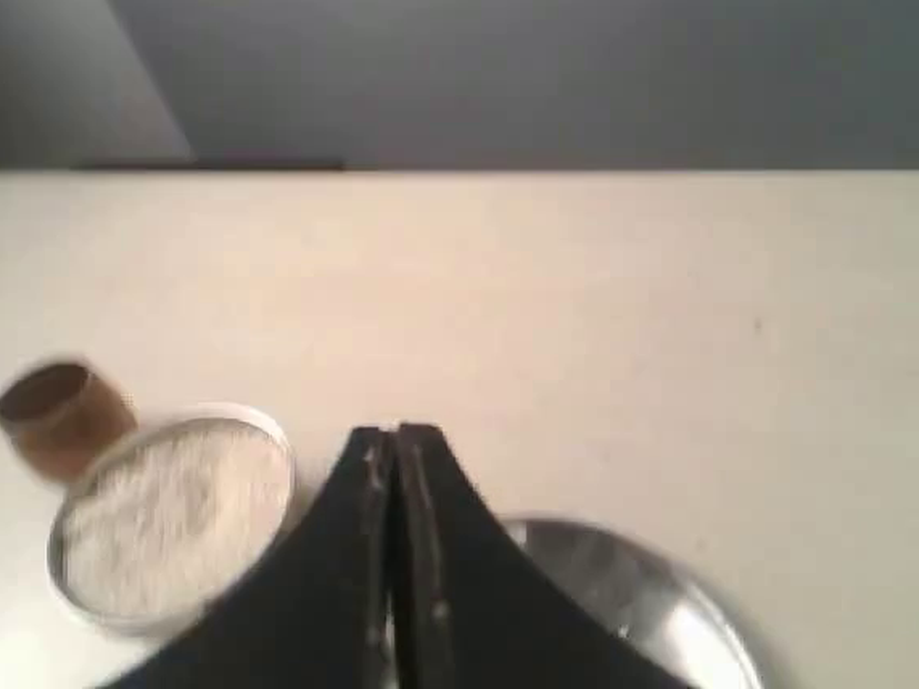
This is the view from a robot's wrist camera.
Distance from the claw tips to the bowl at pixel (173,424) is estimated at 15.4 inches.
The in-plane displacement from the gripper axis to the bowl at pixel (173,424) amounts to 5.3 inches left and 7.2 inches down.
